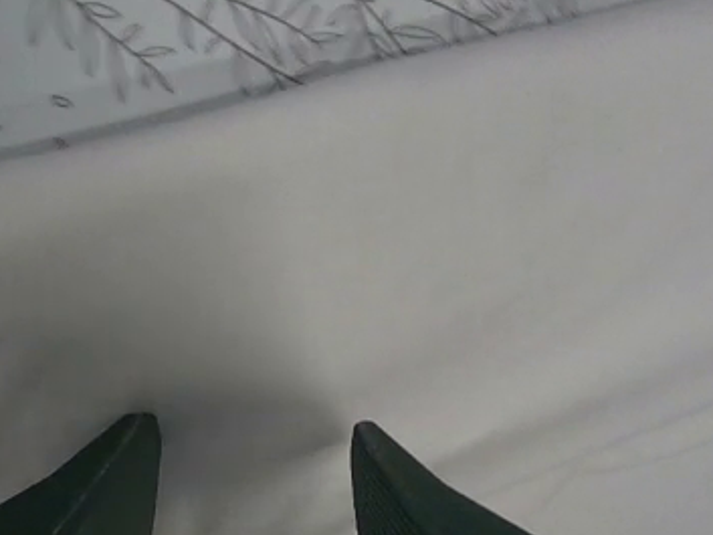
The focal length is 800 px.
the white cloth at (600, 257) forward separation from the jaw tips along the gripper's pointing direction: 4.5 cm
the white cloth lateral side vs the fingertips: right
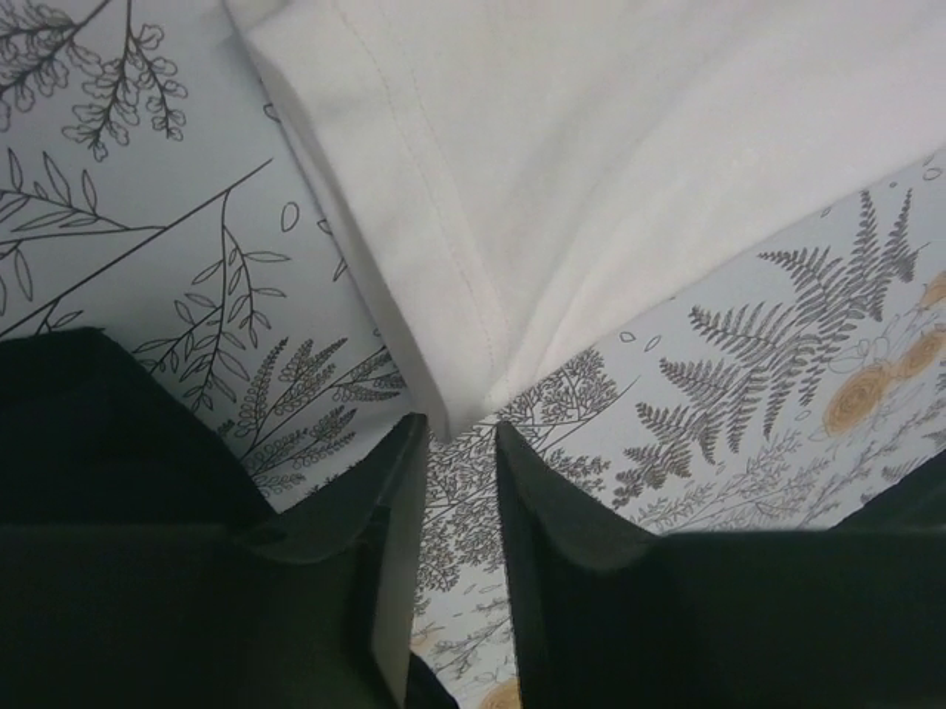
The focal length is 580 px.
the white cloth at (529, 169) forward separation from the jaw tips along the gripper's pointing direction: 4.2 cm
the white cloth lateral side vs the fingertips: right
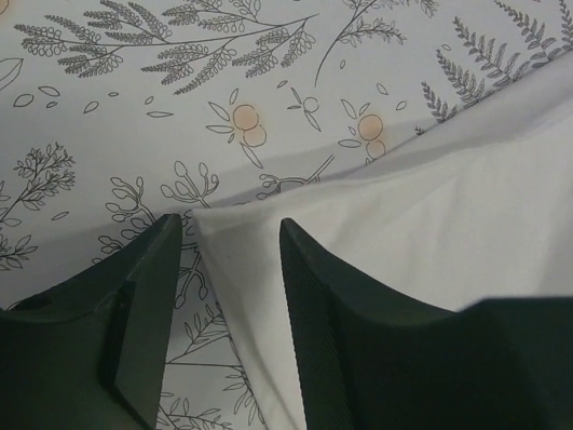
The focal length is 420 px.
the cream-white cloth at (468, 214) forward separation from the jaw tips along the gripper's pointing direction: 3.3 cm
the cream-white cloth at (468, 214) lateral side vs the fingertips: right
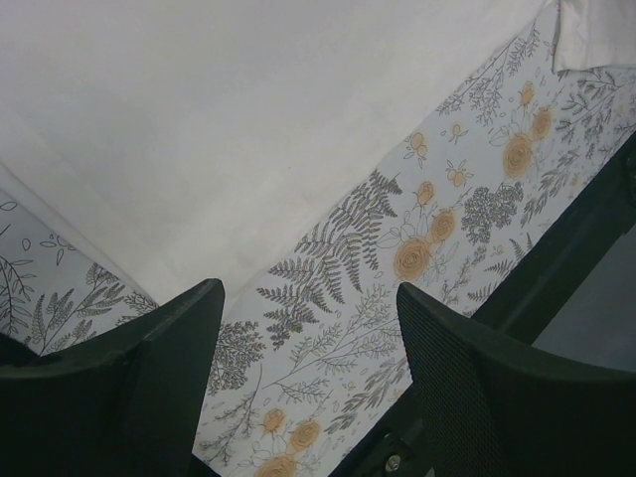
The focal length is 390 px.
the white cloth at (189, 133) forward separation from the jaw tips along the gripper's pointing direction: 10.7 cm
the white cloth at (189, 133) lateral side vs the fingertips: left
